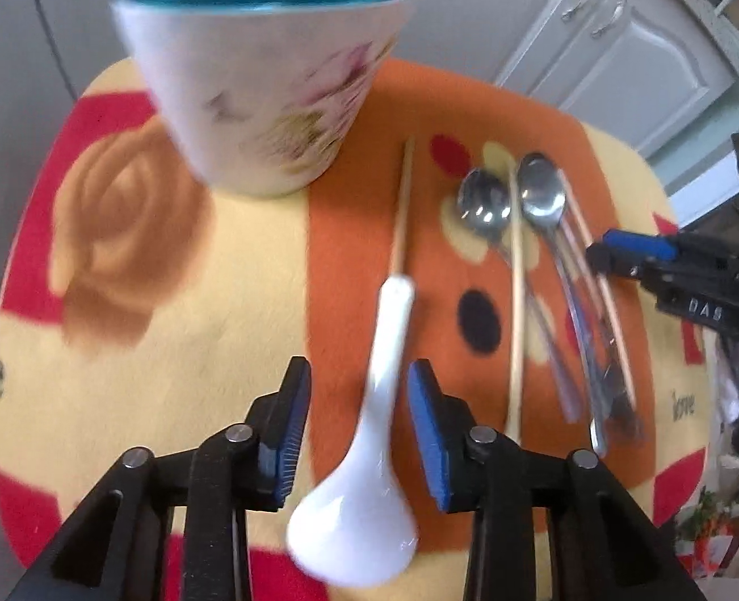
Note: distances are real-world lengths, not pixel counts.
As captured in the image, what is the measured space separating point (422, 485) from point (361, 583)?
2.15 inches

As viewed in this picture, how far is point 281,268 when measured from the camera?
159 millimetres

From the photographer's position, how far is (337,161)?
0.602 ft

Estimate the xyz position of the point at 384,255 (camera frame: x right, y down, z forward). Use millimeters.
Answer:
(8, -22, 174)

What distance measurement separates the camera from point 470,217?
0.183 m

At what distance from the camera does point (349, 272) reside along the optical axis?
0.166 meters

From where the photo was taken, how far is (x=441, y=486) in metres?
0.067

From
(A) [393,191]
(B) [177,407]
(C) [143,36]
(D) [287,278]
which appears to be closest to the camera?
(C) [143,36]

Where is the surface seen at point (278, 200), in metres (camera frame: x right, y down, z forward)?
(-0.046, -0.050, 0.168)

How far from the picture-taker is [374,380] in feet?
0.487

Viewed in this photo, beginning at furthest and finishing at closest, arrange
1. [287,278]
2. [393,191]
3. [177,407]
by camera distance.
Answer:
[393,191] → [287,278] → [177,407]

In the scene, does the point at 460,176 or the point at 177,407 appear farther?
the point at 460,176

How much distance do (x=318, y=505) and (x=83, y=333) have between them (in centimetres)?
13.2

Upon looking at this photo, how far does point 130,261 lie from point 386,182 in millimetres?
142

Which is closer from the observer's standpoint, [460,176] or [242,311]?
[242,311]

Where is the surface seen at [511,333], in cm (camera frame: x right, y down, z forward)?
(7.7, 1.8, 17.9)

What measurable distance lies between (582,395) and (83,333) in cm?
27.4

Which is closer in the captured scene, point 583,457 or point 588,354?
point 583,457

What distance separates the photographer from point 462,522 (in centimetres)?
14.3

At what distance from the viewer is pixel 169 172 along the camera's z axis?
6.20 inches

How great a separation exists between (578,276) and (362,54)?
19.3 cm

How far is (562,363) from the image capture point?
0.600ft

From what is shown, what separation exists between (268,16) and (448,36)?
1.708 feet
